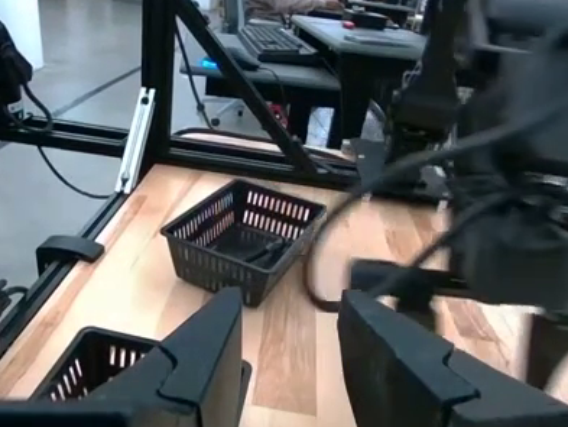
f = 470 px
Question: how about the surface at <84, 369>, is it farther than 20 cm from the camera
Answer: Yep

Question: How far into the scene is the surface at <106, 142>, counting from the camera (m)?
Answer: 0.692 m

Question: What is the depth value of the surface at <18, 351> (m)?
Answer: 0.329 m

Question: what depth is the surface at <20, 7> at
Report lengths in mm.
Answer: 3548 mm

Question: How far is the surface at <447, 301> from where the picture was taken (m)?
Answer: 0.480 m

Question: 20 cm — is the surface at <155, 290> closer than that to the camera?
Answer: Nope

